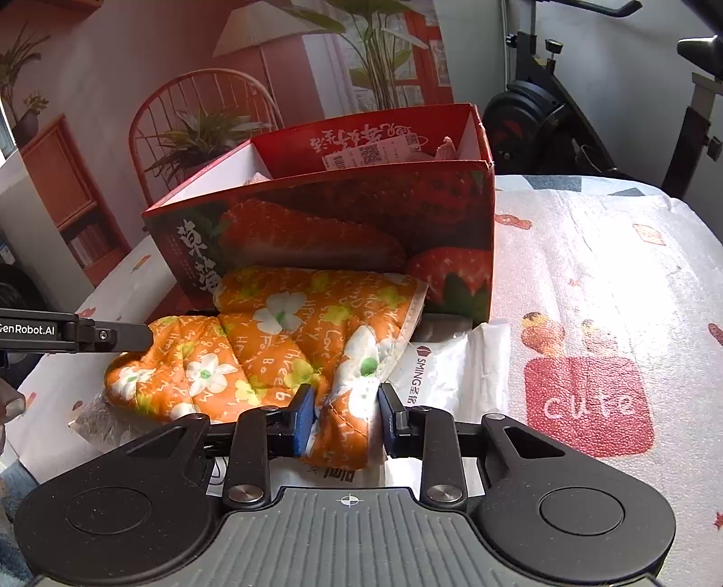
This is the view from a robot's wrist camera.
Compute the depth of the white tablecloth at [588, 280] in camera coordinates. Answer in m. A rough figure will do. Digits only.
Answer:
0.25
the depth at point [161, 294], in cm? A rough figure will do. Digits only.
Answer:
42
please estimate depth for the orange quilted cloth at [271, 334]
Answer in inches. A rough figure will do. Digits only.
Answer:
8
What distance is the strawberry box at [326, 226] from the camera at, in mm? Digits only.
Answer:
231
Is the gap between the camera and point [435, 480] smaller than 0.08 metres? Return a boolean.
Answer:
true
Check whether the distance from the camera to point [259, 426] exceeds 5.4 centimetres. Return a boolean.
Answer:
true
